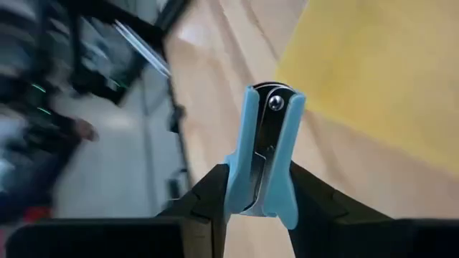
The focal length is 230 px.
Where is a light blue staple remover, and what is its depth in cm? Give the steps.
Pixel: (260, 193)
Opposite edges: (260, 215), (268, 82)
Span in the image = √((268 - 260)² + (215 - 82)²) = 133 px
Actual span ≈ 5.2 cm
Distance = focal length · actual span / span in the image = 230 · 5.2 / 133 = 9.0 cm
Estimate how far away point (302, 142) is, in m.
0.265
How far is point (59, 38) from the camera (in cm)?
57.1
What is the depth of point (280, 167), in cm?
8.5
